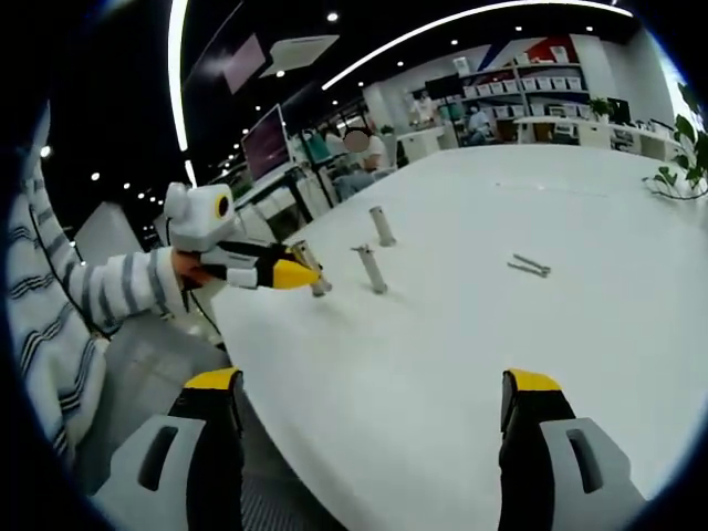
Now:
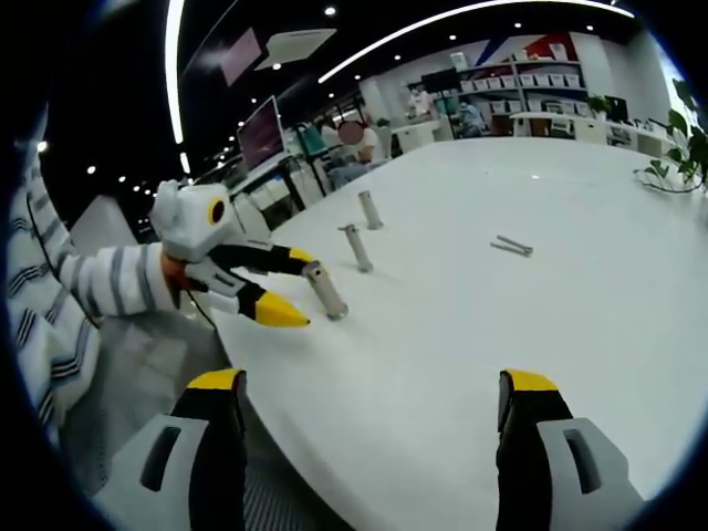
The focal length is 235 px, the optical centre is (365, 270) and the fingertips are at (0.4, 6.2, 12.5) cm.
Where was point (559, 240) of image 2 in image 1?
[572, 257]
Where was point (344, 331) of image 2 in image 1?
[353, 345]
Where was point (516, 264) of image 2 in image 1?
[531, 283]
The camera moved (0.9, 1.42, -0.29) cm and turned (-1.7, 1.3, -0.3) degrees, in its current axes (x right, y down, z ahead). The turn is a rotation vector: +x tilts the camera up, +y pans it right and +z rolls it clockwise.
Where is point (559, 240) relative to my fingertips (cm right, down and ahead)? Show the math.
In image 1: (572, 257)
Lens distortion: too large to triangulate
Depth by eye: about 20.6 cm
Right of the camera: about 22.9 cm
Down from the camera: about -3.5 cm
Offset = (right, down, depth) - fingertips = (22.9, -3.5, 20.6) - (0.4, 6.2, 12.5) = (22.5, -9.7, 8.1) cm
If I closed now, would that point be between the fingertips? no
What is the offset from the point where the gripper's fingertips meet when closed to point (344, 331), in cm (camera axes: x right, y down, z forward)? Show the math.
In image 1: (353, 345)
Lens distortion: too large to triangulate
Depth by eye: about 22.4 cm
Right of the camera = (x - centre x) * depth / focal length = (344 - 365) * 22.4 / 235 = -2.0 cm
Down from the camera = (y - centre y) * depth / focal length = (331 - 270) * 22.4 / 235 = 5.8 cm
Offset = (right, down, depth) - fingertips = (-2.0, 5.8, 22.4) - (0.4, 6.2, 12.5) = (-2.4, -0.4, 9.9) cm
If I closed now, would that point be between the fingertips? no
